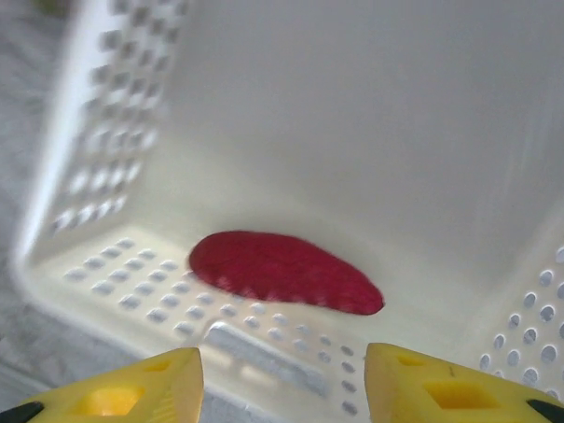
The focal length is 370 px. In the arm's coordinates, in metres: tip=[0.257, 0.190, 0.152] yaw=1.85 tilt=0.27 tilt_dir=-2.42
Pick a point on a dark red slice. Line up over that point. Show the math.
Dark red slice: pixel (254, 265)
Spot straight below the gripper: (306, 247)
Gap right in the image ≈ -0.028 m
Gap up in the image ≈ -0.008 m
Image right, in the arm's axes = (cos(yaw), sin(yaw)) = (cos(1.85), sin(1.85)) = (-0.276, 0.961)
Image up, in the arm's axes = (-sin(yaw), cos(yaw)) = (-0.961, -0.276)
Move = gap right × image right + gap up × image up = -0.028 × (-0.276, 0.961) + (-0.008) × (-0.961, -0.276) = (0.015, -0.025) m
Goal = tip + move = (0.257, 0.190) + (0.015, -0.025) = (0.272, 0.165) m
Length of the move = √(0.015² + (-0.025)²) = 0.029 m
Lined up before the move (within 0.02 m)? 0.029 ≥ 0.02, so no
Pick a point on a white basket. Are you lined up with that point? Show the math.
White basket: pixel (397, 134)
Spot straight below the gripper: (306, 247)
Gap right in the image ≈ 0.051 m
Gap up in the image ≈ 0.061 m
Image right, in the arm's axes = (cos(yaw), sin(yaw)) = (cos(1.85), sin(1.85)) = (-0.276, 0.961)
Image up, in the arm's axes = (-sin(yaw), cos(yaw)) = (-0.961, -0.276)
Move = gap right × image right + gap up × image up = 0.051 × (-0.276, 0.961) + 0.061 × (-0.961, -0.276) = (-0.073, 0.032) m
Goal = tip + move = (0.257, 0.190) + (-0.073, 0.032) = (0.184, 0.222) m
Length of the move = √((-0.073)² + 0.032²) = 0.080 m
Lined up (within 0.02 m)? 0.080 ≥ 0.02, so no
